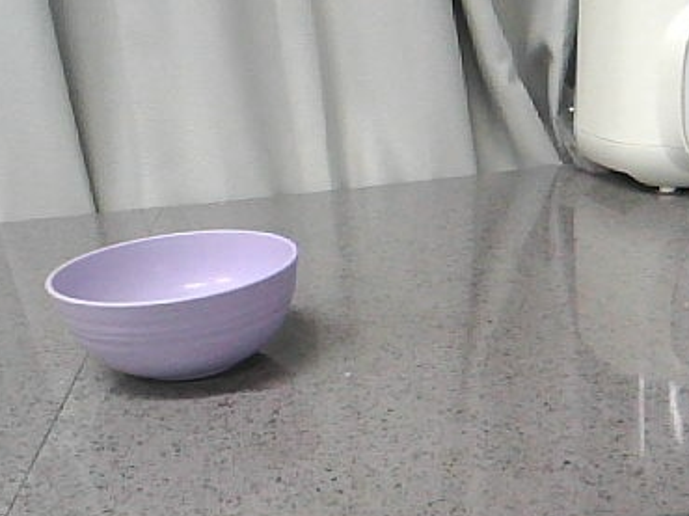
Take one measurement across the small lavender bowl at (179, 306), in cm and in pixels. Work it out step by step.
Actual span ≈ 11.5 cm
Endpoints: (65, 322), (292, 291)
Apparent span = √((292 − 65)² + (322 − 291)²) = 229 px
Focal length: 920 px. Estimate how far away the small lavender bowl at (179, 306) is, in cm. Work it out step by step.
Depth = focal length × actual span / apparent span = 920 × 11.5 / 229 = 46.2 cm
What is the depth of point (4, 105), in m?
0.864
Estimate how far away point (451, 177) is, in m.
0.934
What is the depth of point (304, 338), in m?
0.548
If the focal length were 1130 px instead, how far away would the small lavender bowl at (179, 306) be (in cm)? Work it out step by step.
Depth = focal length × actual span / apparent span = 1130 × 11.5 / 229 = 56.7 cm
